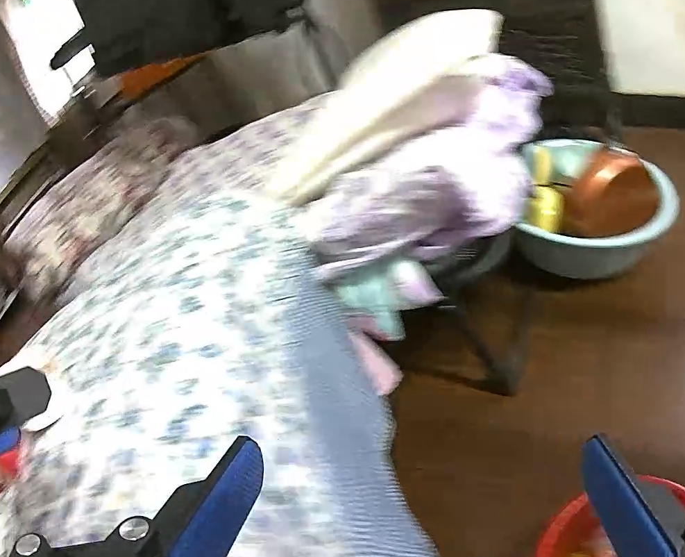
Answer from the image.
**Please tell me the depth of the pale blue basin at (586, 258) as seen from the camera. Use centimeters. Just the number.**
67.7

**What's the depth of pixel (527, 23) in this frame in centimeters? Just the number.**
85.0

**Find out if pixel (552, 245) is farther than 40 cm from the camera
True or false?**
True.

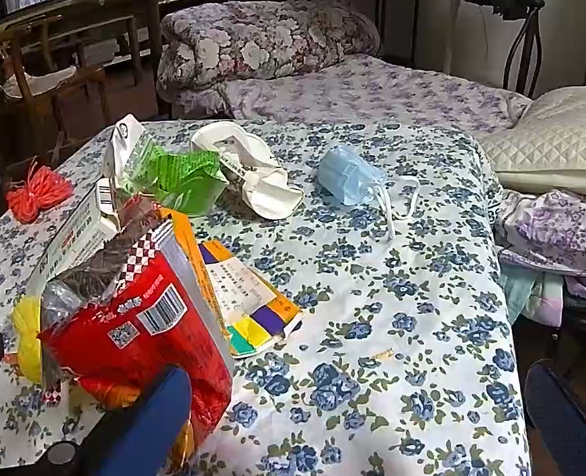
**Please tell me the depth of the blue face mask at (353, 175) as seen from the camera. Use centimeters. Just the number.**
31.1

**What's the depth of the orange carton at (245, 296) in this frame in centimeters? Just the number.**
25.9

**Find out if pixel (568, 185) is farther than 90 cm from the camera
True or false?**
False.

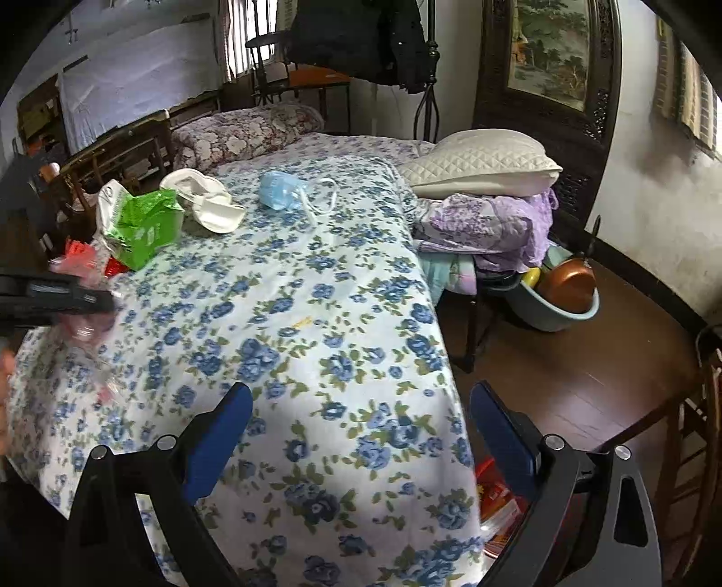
**Please tell me the depth of the bed at (316, 289) as seen from the camera. Use centimeters. Just the number.**
17.9

**What's the depth of pixel (409, 353) in this frame in centimeters? Just the number.**
14.4

**Find out if the blue face mask at (284, 194) is farther than 10 cm from the camera
True or false?**
True.

